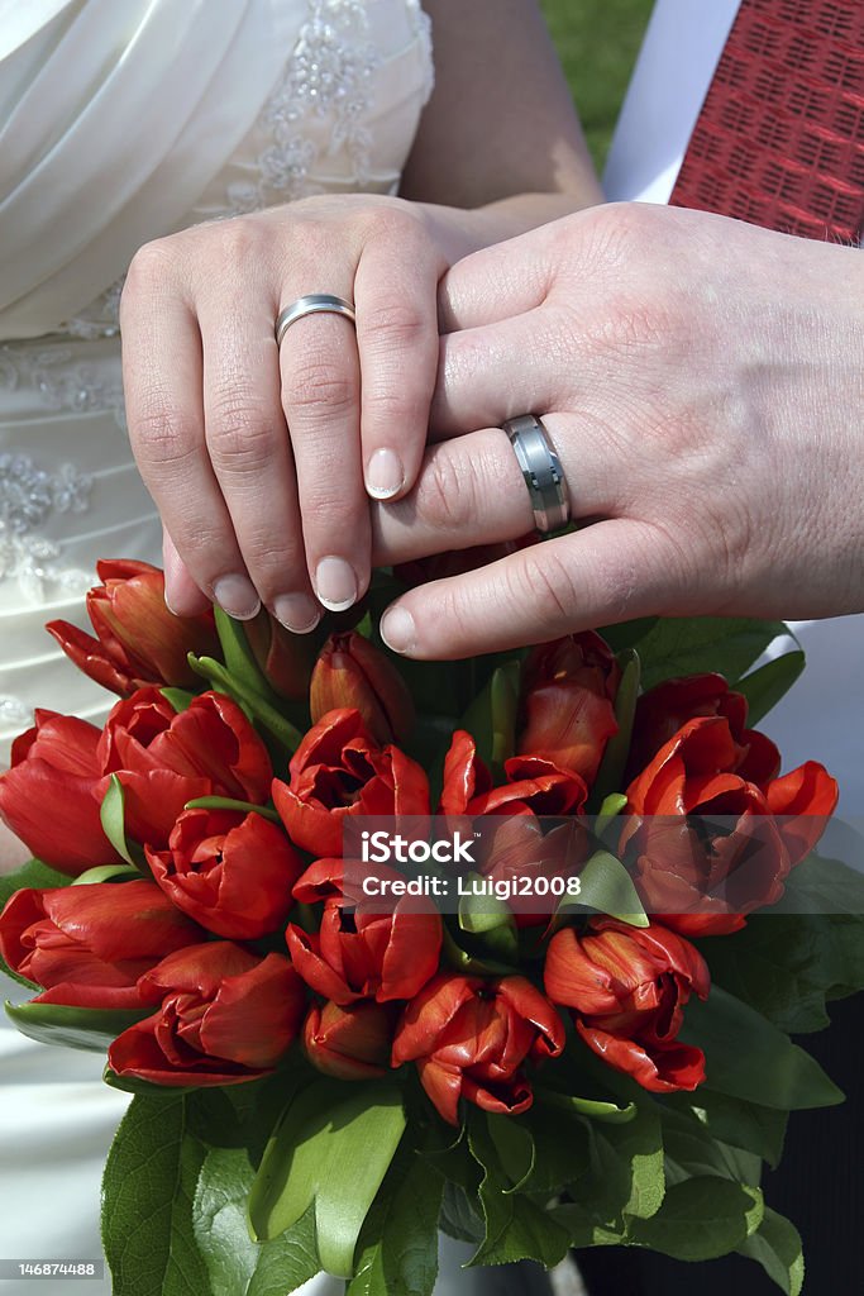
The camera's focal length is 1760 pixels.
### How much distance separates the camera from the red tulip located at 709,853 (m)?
0.315 meters

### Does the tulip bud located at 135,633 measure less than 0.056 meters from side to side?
yes

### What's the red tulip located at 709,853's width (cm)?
3.8 centimeters

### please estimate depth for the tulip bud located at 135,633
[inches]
13.9 inches

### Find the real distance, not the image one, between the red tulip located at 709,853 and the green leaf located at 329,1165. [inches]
3.5 inches

